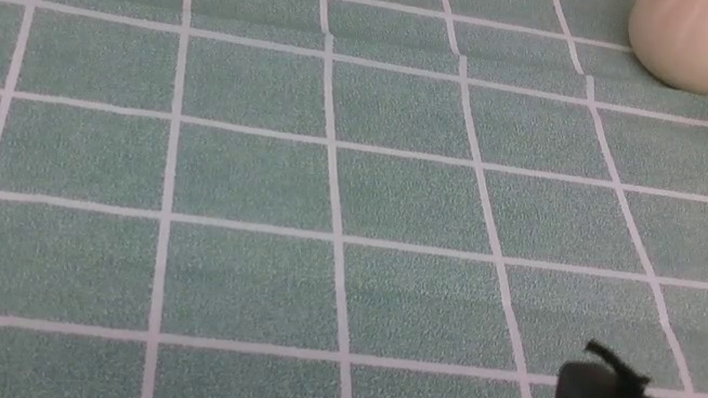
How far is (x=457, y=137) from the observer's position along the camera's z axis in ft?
1.032

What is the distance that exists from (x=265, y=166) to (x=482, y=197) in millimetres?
67

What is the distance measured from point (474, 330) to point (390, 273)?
0.089 feet

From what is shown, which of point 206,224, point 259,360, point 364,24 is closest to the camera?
point 259,360

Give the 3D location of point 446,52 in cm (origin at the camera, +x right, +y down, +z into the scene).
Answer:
(3.2, -5.2, 34.5)

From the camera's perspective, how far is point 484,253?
283mm

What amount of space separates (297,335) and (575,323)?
81mm

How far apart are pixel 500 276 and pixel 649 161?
3.39 inches

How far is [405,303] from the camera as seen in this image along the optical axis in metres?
0.262

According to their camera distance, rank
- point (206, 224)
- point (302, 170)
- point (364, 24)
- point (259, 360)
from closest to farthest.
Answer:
1. point (259, 360)
2. point (206, 224)
3. point (302, 170)
4. point (364, 24)

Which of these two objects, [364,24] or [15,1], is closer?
[15,1]

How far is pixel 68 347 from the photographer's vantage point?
0.224 metres

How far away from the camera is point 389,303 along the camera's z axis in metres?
0.261

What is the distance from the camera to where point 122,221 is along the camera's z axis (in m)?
0.254

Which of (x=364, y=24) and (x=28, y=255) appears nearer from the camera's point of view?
(x=28, y=255)

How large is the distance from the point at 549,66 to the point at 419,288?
0.126 meters

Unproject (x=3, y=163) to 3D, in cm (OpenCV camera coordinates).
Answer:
(-9.3, -0.9, 25.5)

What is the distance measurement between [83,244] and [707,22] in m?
0.235

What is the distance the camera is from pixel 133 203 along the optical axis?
0.259 metres

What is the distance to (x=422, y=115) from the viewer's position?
1.045 ft

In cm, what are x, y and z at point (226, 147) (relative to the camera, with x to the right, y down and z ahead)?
(-3.7, -1.5, 28.3)

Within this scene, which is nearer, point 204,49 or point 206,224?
point 206,224

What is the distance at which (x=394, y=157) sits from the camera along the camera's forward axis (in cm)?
30.1
